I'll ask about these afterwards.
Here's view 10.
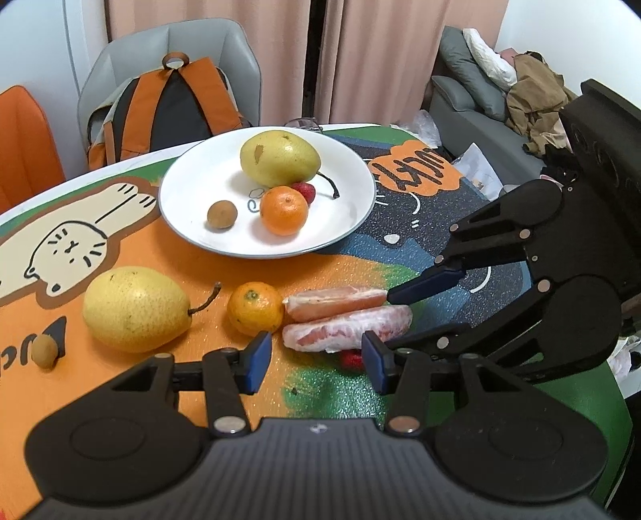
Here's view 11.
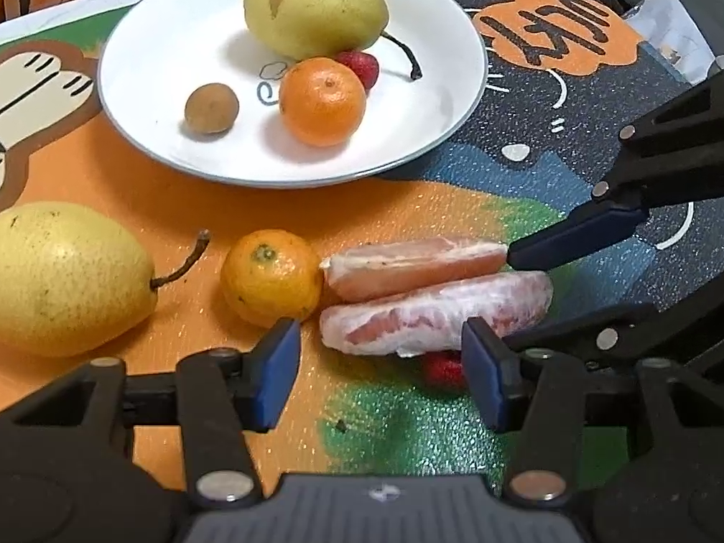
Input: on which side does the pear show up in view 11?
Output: left
